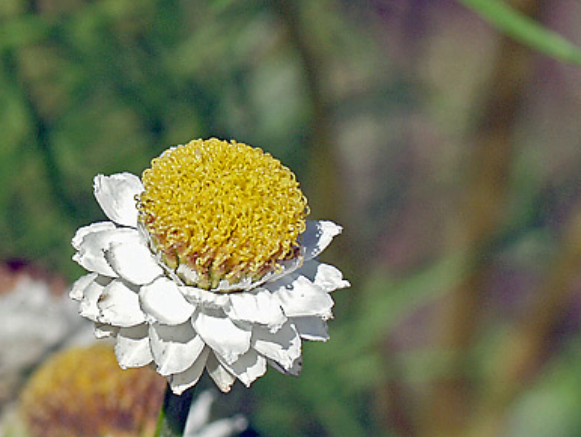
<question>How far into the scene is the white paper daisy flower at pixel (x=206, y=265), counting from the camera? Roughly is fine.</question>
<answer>5 inches</answer>
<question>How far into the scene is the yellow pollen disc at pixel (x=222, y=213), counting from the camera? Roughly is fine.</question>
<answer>5 inches</answer>
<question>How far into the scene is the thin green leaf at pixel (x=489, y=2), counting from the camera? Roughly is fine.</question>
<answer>7 inches</answer>
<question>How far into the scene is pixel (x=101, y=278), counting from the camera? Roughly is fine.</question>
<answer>5 inches</answer>
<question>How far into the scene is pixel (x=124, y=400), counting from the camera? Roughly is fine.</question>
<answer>6 inches</answer>
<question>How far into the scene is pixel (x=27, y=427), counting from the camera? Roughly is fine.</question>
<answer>7 inches</answer>
